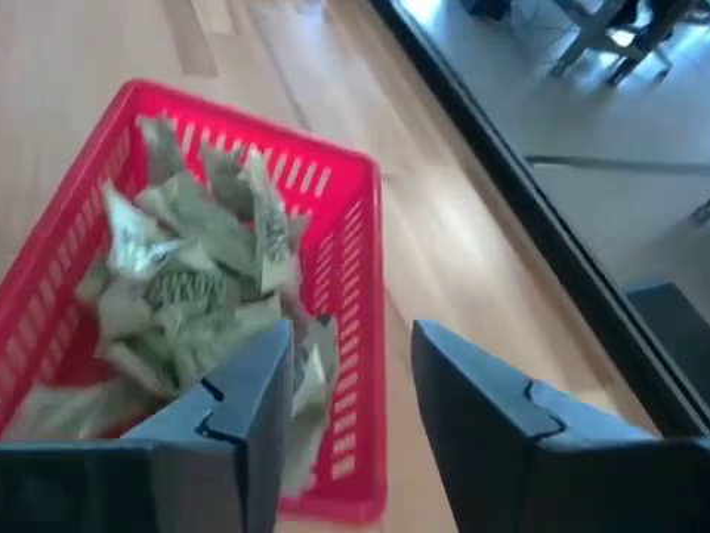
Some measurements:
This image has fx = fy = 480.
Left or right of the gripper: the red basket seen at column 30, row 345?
left

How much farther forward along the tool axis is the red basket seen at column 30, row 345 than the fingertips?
0.024 m

